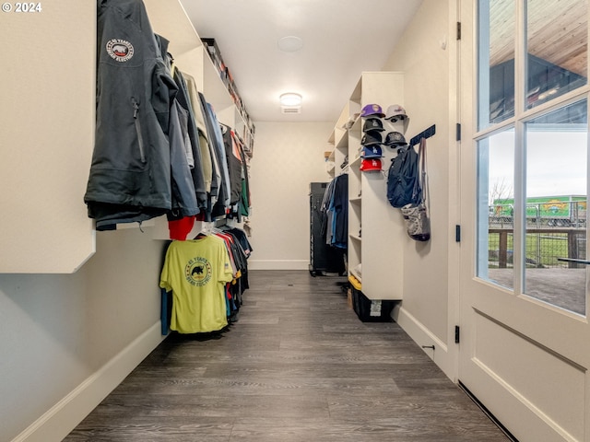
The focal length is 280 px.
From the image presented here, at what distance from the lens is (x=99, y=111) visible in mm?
871

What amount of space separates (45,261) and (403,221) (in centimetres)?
230

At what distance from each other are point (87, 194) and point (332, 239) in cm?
260

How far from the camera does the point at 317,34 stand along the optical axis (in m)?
2.48

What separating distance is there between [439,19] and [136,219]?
7.25ft

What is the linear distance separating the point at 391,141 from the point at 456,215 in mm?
936

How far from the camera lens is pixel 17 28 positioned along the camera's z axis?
0.86m

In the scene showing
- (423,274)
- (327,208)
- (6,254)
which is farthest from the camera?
(327,208)

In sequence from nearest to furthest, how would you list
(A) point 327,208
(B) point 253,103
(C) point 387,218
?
(C) point 387,218
(A) point 327,208
(B) point 253,103

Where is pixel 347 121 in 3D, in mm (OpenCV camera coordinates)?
(589, -1132, 3119)

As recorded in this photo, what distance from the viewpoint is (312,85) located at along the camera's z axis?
11.5 ft

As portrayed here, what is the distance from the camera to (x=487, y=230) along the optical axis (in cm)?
144

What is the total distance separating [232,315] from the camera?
253cm

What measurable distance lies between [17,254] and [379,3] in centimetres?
263

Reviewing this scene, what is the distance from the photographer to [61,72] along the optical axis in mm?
868

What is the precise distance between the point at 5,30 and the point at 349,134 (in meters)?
2.56

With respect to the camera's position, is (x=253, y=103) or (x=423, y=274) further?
(x=253, y=103)

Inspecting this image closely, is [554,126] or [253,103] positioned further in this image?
[253,103]

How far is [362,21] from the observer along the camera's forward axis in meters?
2.30

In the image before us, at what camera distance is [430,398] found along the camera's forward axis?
4.84ft

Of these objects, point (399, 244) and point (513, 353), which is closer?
point (513, 353)

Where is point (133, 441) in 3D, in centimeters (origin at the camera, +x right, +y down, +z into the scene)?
(-70, 96, 120)

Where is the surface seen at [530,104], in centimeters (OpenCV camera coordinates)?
(98, -48, 115)
